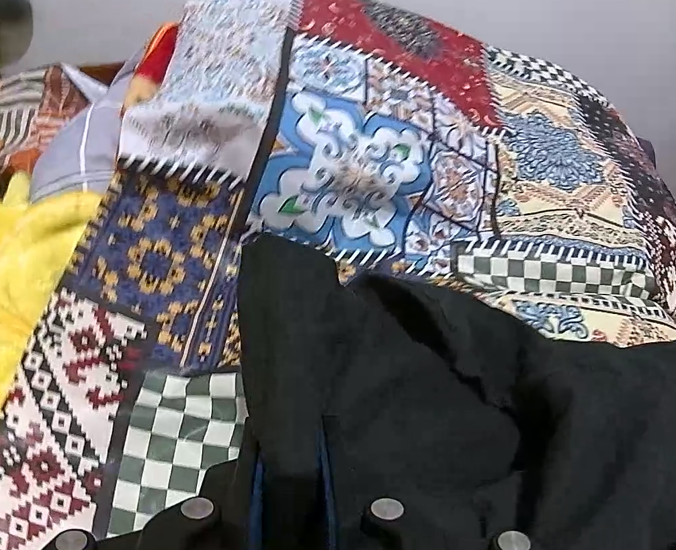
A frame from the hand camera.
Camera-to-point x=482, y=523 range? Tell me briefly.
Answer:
Around 13.7 cm.
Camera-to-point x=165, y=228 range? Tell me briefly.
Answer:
Around 26.5 cm.
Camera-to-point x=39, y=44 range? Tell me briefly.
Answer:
Around 93.2 cm.
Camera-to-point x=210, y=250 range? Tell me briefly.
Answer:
Around 28.4 cm.
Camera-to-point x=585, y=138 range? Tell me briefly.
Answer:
Around 42.6 cm.
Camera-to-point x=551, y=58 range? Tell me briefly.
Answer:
Around 107.8 cm.
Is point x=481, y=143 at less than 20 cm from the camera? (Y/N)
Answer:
N.
